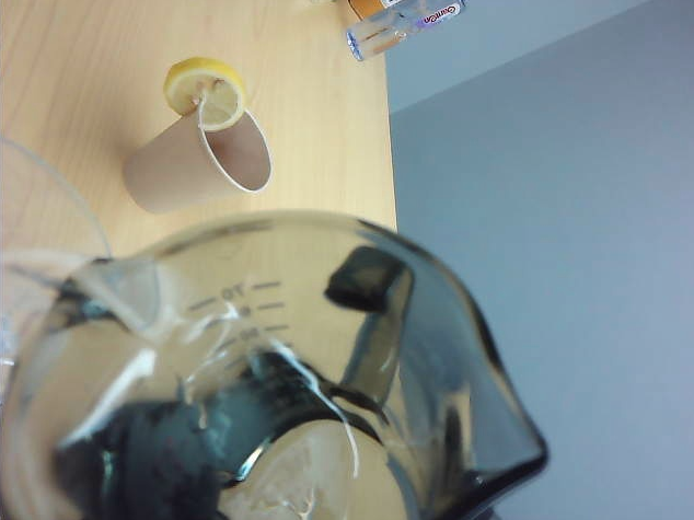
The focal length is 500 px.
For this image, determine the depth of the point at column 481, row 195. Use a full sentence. Seen from the camera, the point at column 481, row 195 lies at a depth of 87.6 inches.
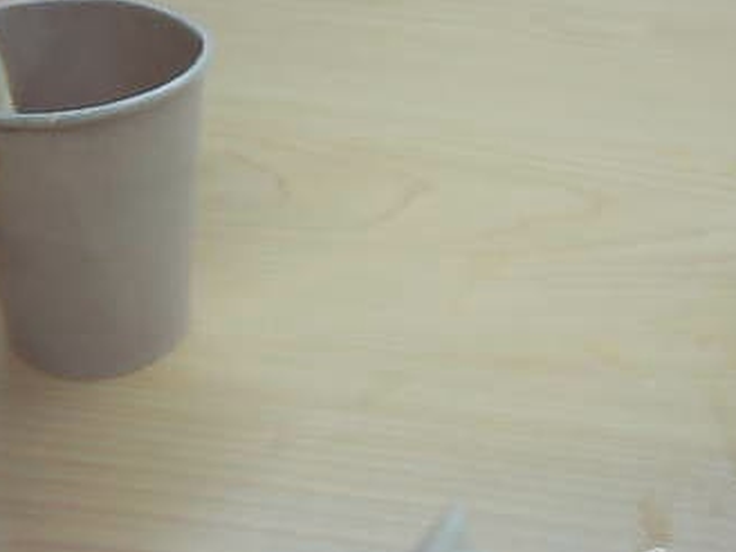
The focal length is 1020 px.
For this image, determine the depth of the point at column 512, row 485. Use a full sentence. Seen from the camera, the point at column 512, row 485 lies at a depth of 11.1 inches.
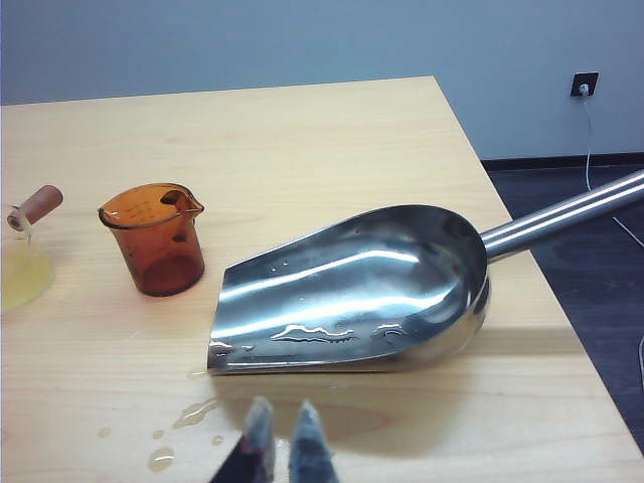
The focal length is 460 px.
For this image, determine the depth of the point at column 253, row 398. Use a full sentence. Seen from the camera, the point at column 253, row 398 lies at a depth of 9.8 inches.
